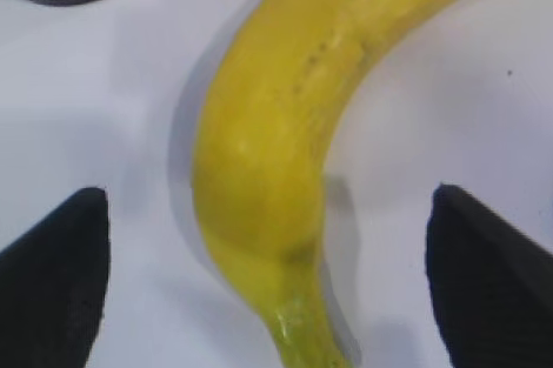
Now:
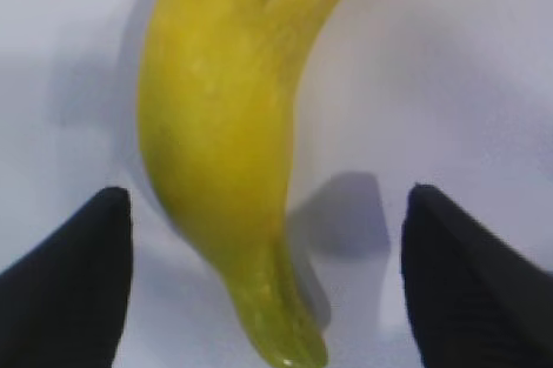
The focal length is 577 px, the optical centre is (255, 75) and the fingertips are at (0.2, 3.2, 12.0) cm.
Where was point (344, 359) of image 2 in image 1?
out of view
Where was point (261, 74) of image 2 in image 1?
[296, 151]
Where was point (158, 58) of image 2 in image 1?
[209, 140]
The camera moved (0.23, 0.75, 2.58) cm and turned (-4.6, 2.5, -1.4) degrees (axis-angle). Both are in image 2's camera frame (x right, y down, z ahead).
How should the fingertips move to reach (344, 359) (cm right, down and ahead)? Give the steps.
Match in image 1: out of view, so can't triangulate
Estimated depth ≈ 13.3 cm
Right of the camera = (x - centre x) × depth / focal length = (344 - 255) × 13.3 / 577 = 2.1 cm
Down from the camera = (y - centre y) × depth / focal length = (359 - 75) × 13.3 / 577 = 6.5 cm
From the fingertips = (right, down, depth) - fingertips = (2.1, 6.5, 13.3) - (0.2, 3.2, 12.0) = (1.9, 3.3, 1.3) cm
Between the fingers? no
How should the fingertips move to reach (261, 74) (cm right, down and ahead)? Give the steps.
Match in image 1: (296, 151)
Lens distortion: small
Corrected for the turn = (296, 151) rotated by (4.6, -2.5, 1.4) degrees = (269, 105)
Shift in y = 105 - 74 = 31 px
Pixels from centre = 105 - 75 = 30 px
Depth = (focal length × move down - pixels from centre × move ahead) / shift = (577 × 0.75 - 30 × 2.58) / 31 = (432.75 - 77.4) / 31 = 355.35 / 31 = 11.5 cm
Right of the camera = (x - centre x) × depth / focal length = (261 - 255) × 11.5 / 577 = 0.1 cm
Down from the camera = (y - centre y) × depth / focal length = (74 - 75) × 11.5 / 577 = 0.0 cm
From the fingertips = (right, down, depth) - fingertips = (0.1, 0.0, 11.5) - (0.2, 3.2, 12.0) = (-0.1, -3.2, -0.5) cm
Between the fingers? no
